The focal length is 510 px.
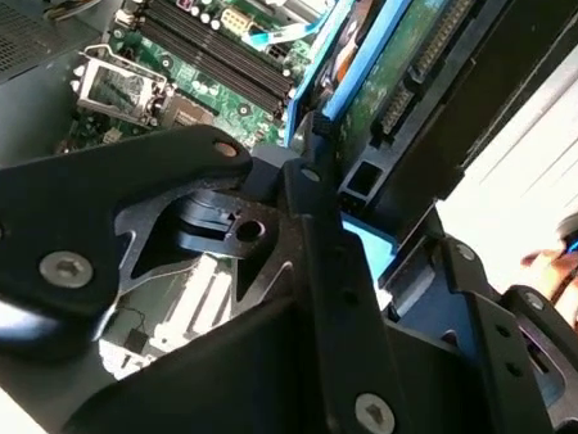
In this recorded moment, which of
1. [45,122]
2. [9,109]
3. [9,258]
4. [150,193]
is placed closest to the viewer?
[9,258]

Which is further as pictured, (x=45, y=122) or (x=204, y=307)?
(x=204, y=307)

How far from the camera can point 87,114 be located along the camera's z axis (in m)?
0.468

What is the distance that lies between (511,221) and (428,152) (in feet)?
1.298

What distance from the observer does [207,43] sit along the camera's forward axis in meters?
0.409

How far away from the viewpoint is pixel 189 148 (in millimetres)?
106

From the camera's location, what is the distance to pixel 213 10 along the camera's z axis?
39.7 cm

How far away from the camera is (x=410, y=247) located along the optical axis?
13.6 cm

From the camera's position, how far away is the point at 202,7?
0.397m

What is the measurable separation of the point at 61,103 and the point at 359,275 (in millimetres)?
416

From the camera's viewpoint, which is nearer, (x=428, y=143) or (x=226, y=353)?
(x=226, y=353)

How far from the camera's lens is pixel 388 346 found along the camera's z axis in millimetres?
76

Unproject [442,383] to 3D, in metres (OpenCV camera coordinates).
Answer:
(0.026, 0.028, 0.083)

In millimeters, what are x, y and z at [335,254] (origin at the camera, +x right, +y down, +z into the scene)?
(8, 7, 91)

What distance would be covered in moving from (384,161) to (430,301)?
3.5 centimetres

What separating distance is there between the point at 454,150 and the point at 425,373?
0.190 ft

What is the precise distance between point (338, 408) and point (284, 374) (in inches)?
0.45

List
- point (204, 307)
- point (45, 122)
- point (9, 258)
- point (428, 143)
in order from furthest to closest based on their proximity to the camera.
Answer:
point (204, 307) → point (45, 122) → point (428, 143) → point (9, 258)

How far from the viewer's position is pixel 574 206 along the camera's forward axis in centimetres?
45.1

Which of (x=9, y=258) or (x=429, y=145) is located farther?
(x=429, y=145)

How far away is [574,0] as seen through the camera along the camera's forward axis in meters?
0.097

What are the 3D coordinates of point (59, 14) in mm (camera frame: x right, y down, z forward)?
(-180, -160, 411)

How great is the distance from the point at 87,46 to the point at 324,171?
1.194 feet
